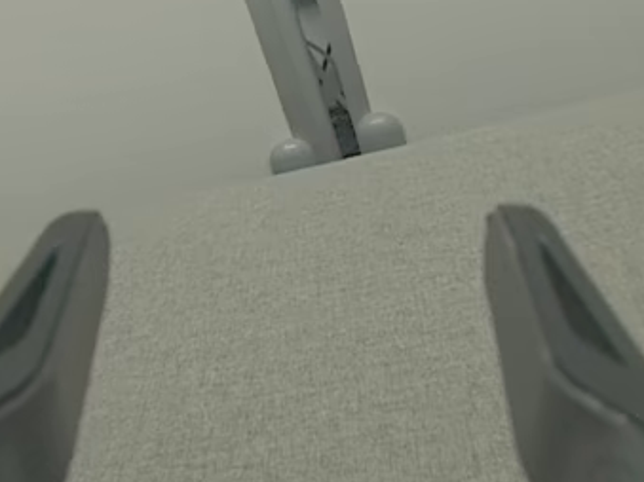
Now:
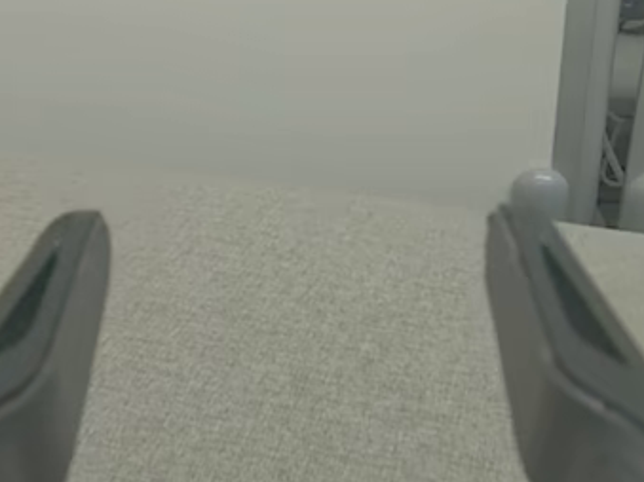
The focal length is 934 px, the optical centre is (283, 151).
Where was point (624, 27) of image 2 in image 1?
[297, 4]
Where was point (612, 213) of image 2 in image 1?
[355, 152]
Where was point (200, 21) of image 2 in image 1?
out of view
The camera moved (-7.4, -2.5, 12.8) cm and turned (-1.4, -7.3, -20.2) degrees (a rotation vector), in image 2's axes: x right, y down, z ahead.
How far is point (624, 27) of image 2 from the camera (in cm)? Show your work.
Match in image 1: (297, 4)
Lens distortion: small
Without the rotation = (297, 4) rotated by (1.4, 7.3, 20.2) degrees = (470, 14)
Parallax in x = 470 - 624 = -154 px
Pixels from centre = 470 - 283 = 187 px
Depth = (focal length × move right - pixels from centre × move ahead) / parallax = (934 × (-7.4) - 187 × 12.8) / (-154) = (-6911.6 - 2393.6) / (-154) = -9305.2 / (-154) = 60.4 cm
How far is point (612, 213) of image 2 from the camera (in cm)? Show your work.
Match in image 1: (355, 152)
Lens distortion: small
Without the rotation = (355, 152) rotated by (1.4, 7.3, 20.2) degrees = (473, 176)
Parallax in x = 473 - 612 = -139 px
Pixels from centre = 473 - 283 = 190 px
Depth = (focal length × move right - pixels from centre × move ahead) / parallax = (934 × (-7.4) - 190 × 12.8) / (-139) = (-6911.6 - 2432) / (-139) = -9343.6 / (-139) = 67.2 cm
